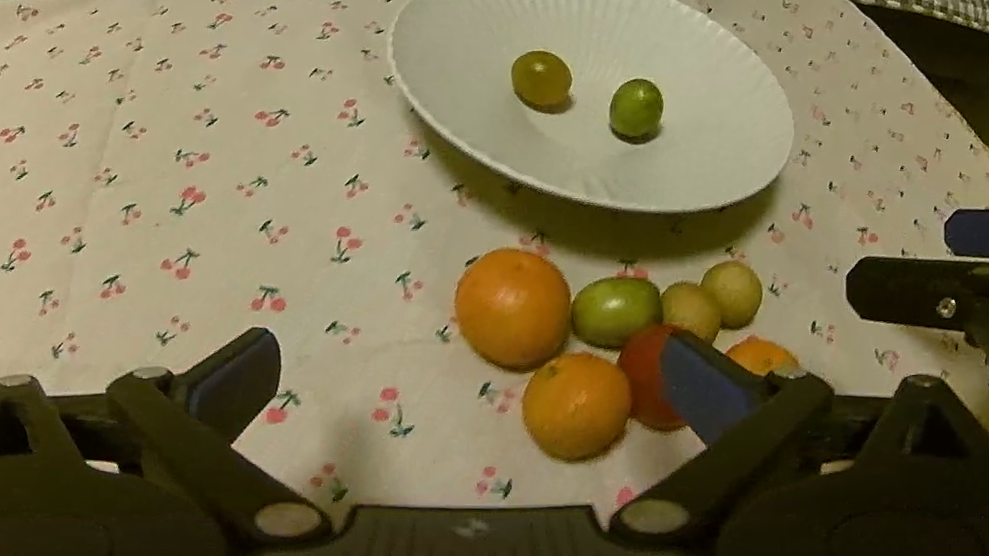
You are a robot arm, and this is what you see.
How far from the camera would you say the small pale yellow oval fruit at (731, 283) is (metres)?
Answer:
0.237 metres
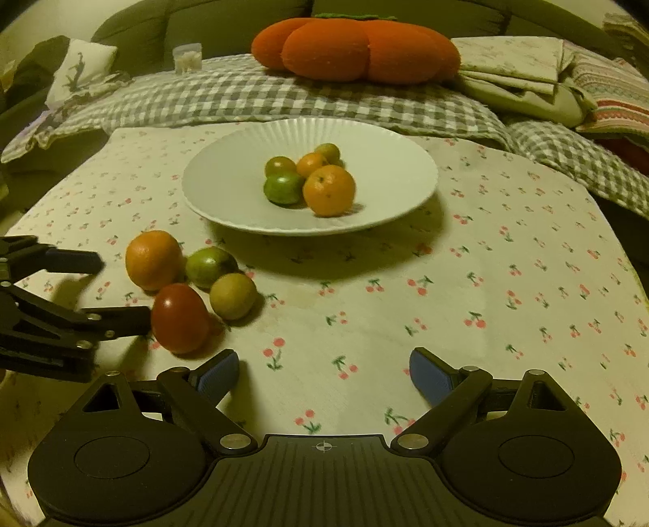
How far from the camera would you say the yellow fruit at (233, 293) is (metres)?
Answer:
0.162 metres
